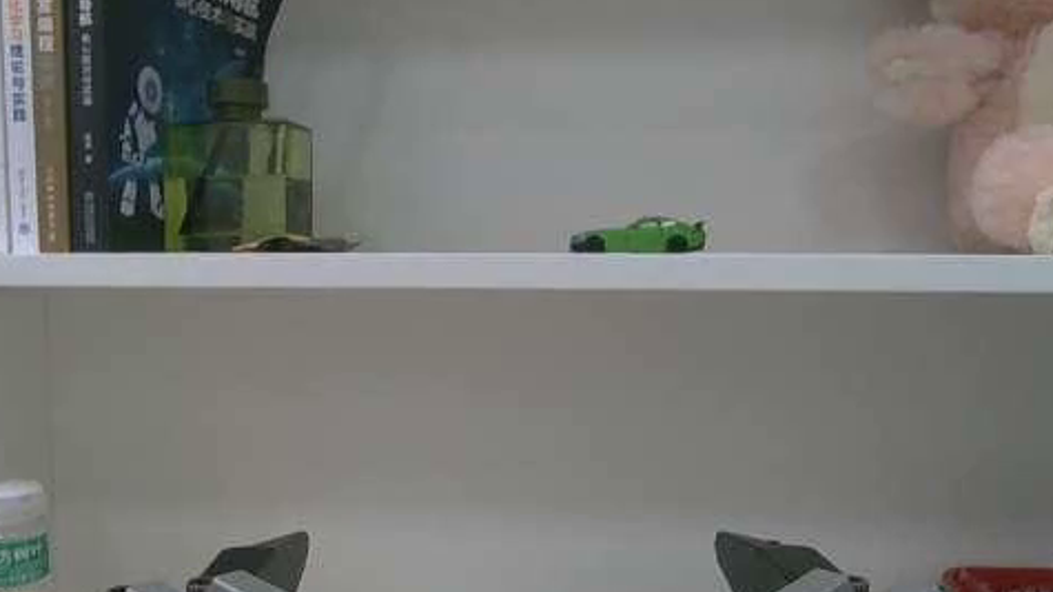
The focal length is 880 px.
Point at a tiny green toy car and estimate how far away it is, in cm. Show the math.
Position in the image: (650, 236)
Edge pixels: (575, 235), (706, 235)
Apparent size = 706 - 575 = 131 px
Real size ≈ 7.9 cm
Distance = focal length × real size / apparent size = 880 × 7.9 / 131 = 53.1 cm
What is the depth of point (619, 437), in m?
0.688
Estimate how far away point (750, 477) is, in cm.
67.9
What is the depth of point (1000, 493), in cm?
66.0
